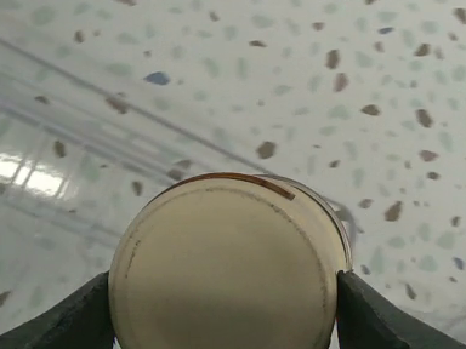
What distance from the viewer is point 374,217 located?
0.439 meters

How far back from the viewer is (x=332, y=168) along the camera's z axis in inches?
17.06

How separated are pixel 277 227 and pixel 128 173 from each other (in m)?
0.275

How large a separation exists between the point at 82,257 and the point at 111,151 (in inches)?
3.36

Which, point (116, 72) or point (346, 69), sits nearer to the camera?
point (116, 72)

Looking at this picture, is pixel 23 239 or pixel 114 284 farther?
pixel 23 239

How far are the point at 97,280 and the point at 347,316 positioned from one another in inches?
2.79

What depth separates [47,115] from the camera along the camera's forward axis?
0.371 metres

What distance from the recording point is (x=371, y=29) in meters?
0.464

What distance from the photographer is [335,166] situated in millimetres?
435

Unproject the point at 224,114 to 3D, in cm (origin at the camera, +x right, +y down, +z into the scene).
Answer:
(-0.7, -5.1, 41.1)

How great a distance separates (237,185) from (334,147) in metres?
0.323

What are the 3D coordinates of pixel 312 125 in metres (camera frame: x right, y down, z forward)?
(0.073, -0.044, 0.433)

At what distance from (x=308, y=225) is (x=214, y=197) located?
2.7cm

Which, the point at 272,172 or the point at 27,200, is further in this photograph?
the point at 272,172

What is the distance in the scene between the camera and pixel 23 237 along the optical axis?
0.355m

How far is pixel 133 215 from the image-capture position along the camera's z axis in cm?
37.9

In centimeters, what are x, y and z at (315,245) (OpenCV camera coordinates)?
(2.2, 1.9, 12.4)

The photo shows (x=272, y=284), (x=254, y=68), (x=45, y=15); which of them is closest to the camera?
(x=272, y=284)

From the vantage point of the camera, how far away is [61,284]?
0.358 metres

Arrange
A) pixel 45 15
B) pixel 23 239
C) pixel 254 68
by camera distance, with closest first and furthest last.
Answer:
pixel 23 239 < pixel 45 15 < pixel 254 68

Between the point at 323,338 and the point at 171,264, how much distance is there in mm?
45

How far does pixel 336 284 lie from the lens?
0.130m
